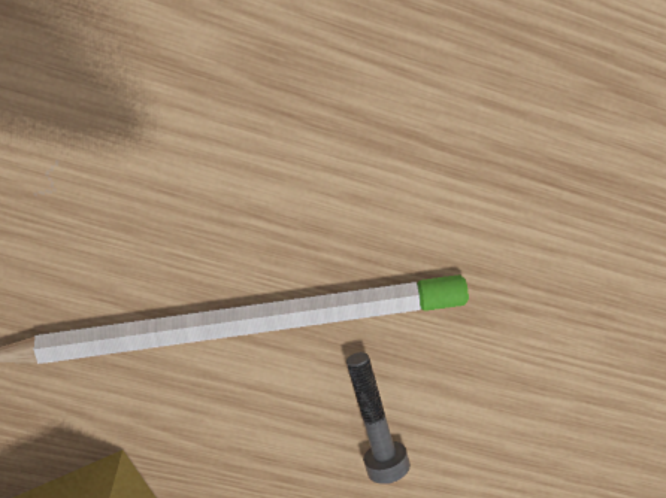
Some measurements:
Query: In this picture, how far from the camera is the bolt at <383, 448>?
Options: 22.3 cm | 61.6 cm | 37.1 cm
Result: 22.3 cm
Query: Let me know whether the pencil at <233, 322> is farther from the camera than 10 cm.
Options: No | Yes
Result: Yes
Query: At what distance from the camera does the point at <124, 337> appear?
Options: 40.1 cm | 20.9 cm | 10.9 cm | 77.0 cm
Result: 20.9 cm
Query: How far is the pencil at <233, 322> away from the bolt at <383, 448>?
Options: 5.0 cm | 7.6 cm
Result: 5.0 cm
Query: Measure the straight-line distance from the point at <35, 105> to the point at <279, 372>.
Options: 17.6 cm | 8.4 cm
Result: 8.4 cm
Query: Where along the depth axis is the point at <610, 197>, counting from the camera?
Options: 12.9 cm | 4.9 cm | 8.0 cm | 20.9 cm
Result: 20.9 cm
